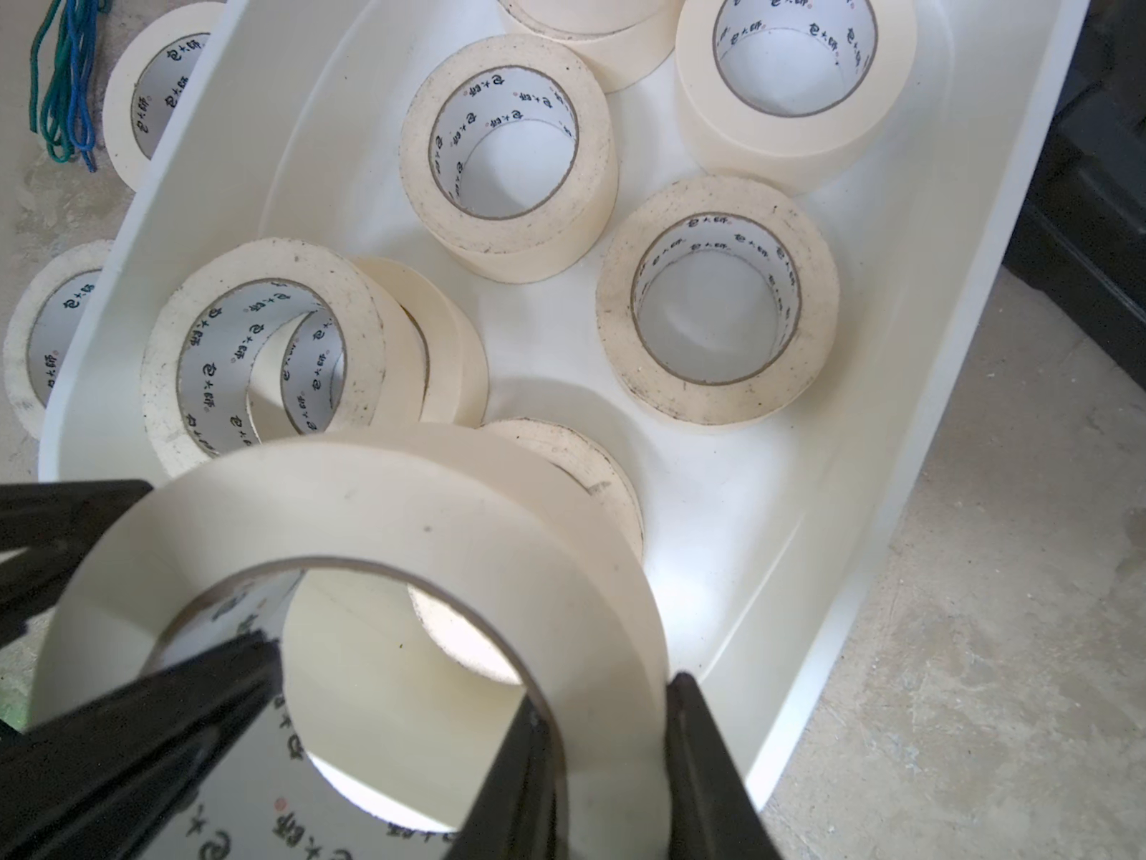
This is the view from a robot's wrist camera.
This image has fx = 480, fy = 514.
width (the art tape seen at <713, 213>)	4.5 inches.
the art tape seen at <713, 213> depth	9.3 inches.
